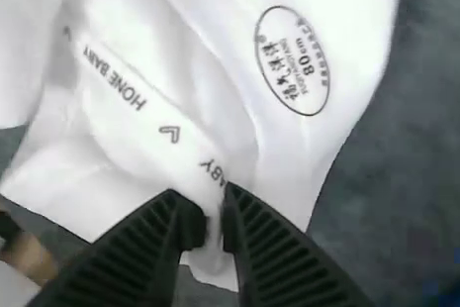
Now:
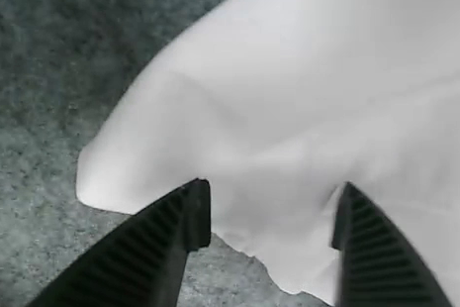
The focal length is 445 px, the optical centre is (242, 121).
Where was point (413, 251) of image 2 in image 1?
on the gripper
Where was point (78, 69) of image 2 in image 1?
out of view
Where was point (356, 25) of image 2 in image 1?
out of view
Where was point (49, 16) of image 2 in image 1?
out of view
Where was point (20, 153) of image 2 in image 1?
out of view
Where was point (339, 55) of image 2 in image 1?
out of view
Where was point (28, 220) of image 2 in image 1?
out of view
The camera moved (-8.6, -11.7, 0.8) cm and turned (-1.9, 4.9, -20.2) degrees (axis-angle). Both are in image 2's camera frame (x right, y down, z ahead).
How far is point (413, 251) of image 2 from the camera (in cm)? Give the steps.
Match in image 1: it moves with the camera, so can't triangulate
Depth by eye ~ 9.6 cm
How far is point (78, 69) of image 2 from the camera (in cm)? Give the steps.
Match in image 1: out of view, so can't triangulate
Depth by eye ~ 12.6 cm
